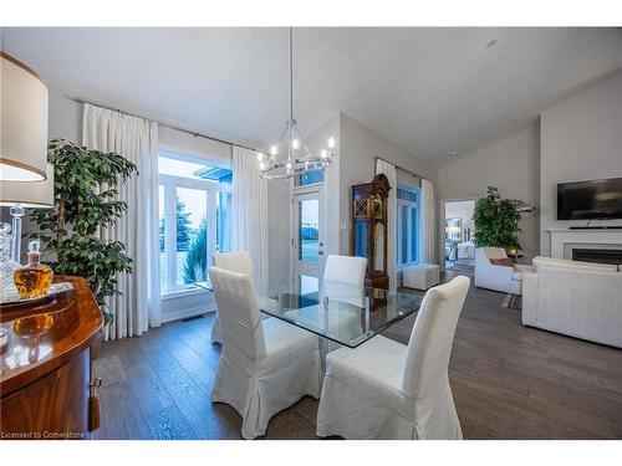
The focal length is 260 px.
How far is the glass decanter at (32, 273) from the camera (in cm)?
97.0
